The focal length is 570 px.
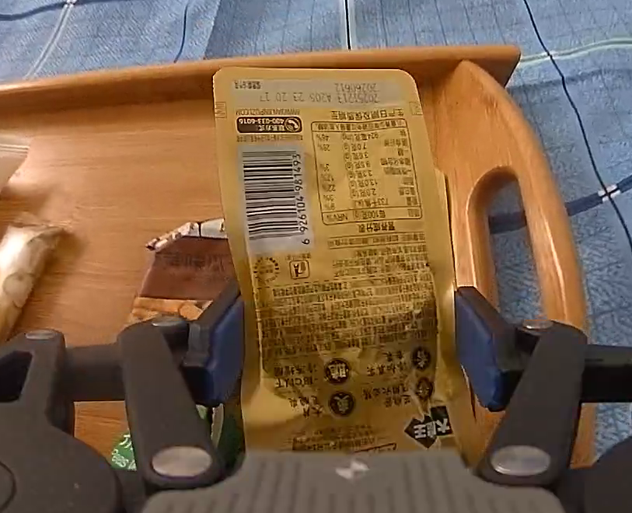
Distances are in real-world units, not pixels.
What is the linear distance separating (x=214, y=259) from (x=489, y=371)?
0.418 ft

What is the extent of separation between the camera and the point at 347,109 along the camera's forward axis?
0.149 meters

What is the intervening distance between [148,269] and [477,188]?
0.124 metres

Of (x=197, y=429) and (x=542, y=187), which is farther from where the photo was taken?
(x=542, y=187)

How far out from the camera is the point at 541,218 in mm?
178

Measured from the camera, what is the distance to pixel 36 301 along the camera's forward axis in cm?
22.3

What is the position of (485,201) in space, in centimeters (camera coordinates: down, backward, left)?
(-2.0, -21.3, -6.4)

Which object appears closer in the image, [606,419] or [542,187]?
[606,419]

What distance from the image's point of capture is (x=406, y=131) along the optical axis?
5.87 inches

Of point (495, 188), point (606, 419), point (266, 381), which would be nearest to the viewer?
point (266, 381)

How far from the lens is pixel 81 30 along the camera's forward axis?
349 millimetres

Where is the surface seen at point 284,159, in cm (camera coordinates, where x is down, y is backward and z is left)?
(-2.4, -14.4, 0.8)

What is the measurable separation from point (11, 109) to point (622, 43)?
0.345 m

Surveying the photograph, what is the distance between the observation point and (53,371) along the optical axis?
7.9 cm

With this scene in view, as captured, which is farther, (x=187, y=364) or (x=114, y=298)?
(x=114, y=298)

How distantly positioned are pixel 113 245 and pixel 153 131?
0.066 metres

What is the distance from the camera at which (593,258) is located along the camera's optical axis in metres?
0.197

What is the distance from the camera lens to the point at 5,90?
288 mm

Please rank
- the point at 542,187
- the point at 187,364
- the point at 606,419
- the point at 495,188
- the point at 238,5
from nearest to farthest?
the point at 187,364 < the point at 606,419 < the point at 542,187 < the point at 495,188 < the point at 238,5

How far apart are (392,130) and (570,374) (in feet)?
0.293

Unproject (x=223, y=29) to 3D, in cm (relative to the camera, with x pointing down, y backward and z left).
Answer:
(-13.0, -31.7, 5.5)

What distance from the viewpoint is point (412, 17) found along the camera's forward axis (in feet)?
1.003
